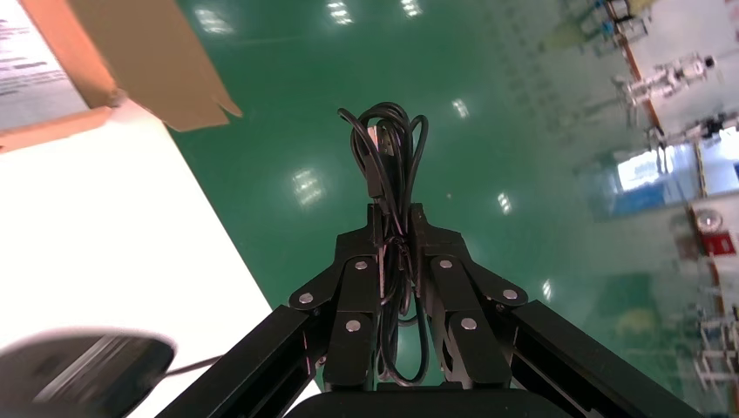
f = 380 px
Q1. How much distance separates the camera from the surface at <469, 331>?
a: 87 mm b: 157 mm c: 286 mm d: 520 mm
A1. a

Q2. How far is it from the surface at <134, 155> over to the surface at <63, 207>?
a: 49 mm b: 83 mm
A2. b

Q3. I need to know: is the surface at <134, 155> nearer the camera than the surface at <63, 207> is?
a: No b: Yes
A3. a

Q4. What's the range from the camera to the surface at <156, 122>?
a: 416 mm b: 241 mm c: 139 mm
A4. a

Q5. Is the surface at <696, 177> located more distant from the camera compared to the surface at <190, 279>?
a: No b: Yes
A5. b

